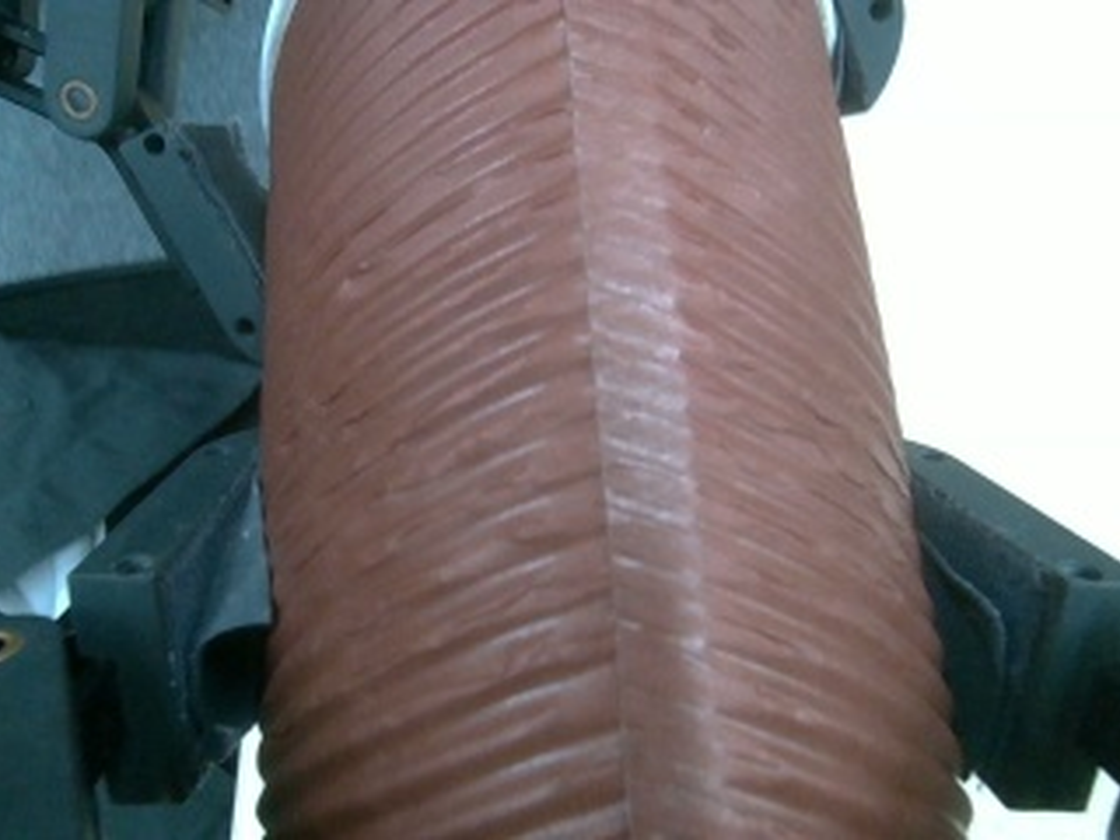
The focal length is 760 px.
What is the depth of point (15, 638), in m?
0.060
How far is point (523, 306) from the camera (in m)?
0.058
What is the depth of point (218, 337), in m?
0.363
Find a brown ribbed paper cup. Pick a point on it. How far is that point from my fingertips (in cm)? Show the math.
Where the fingertips would meet: pixel (549, 464), depth: about 11.2 cm
Brown ribbed paper cup: pixel (607, 649), depth: about 5.1 cm
Forward = object depth - fingertip depth = 5.1 - 11.2 = -6.1 cm
Right of the fingertips: about -0.1 cm
Down from the fingertips: about 0.9 cm
Distance = sqrt(forward^2 + right^2 + down^2) = sqrt((-6.1)^2 + (-0.1)^2 + 0.9^2) = 6.2 cm
